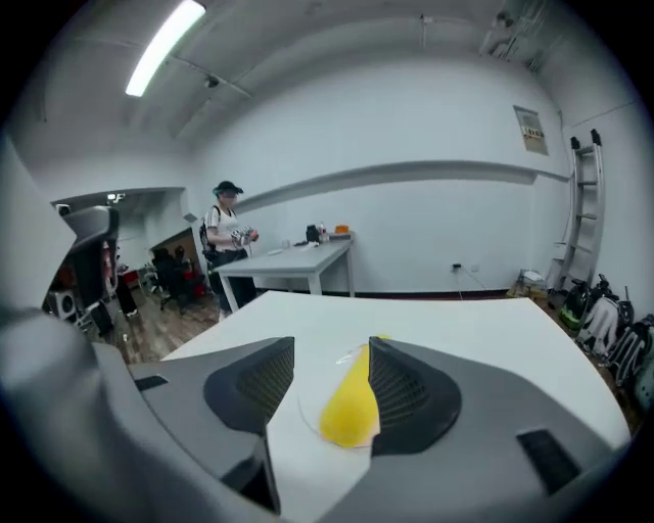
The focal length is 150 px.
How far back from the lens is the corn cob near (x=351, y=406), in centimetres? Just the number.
14.2
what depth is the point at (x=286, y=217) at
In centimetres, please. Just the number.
189.6
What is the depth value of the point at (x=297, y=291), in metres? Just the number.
2.139
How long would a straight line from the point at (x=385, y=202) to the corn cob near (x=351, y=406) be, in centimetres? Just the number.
164.3
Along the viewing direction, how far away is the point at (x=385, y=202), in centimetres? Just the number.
147.0
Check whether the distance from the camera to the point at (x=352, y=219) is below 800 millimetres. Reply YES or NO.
NO
